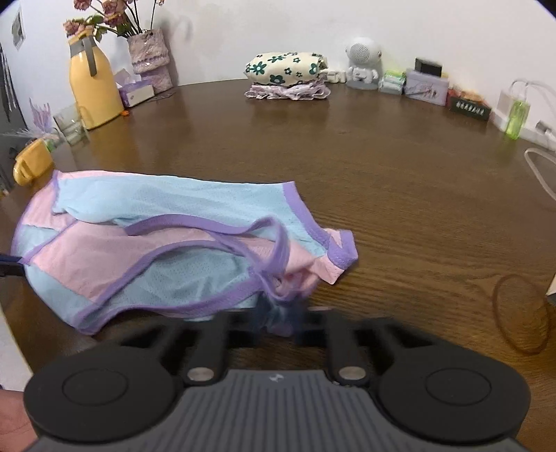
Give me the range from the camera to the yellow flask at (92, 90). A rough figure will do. 50 cm
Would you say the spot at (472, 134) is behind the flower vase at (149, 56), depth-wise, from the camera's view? No
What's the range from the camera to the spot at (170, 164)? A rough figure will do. 33 cm
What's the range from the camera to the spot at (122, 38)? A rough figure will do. 65 cm
